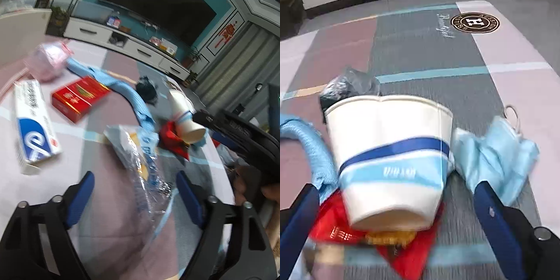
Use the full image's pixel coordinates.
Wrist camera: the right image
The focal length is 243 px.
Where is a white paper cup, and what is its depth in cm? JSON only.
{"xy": [390, 158], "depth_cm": 14.3}
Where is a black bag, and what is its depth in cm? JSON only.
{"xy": [349, 85], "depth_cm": 23.4}
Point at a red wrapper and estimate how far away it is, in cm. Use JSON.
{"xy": [410, 245], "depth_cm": 15.3}
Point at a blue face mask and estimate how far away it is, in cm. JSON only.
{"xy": [497, 154], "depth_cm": 15.2}
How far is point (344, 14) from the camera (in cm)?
162.6
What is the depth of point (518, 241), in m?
0.070
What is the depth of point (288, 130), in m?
0.244
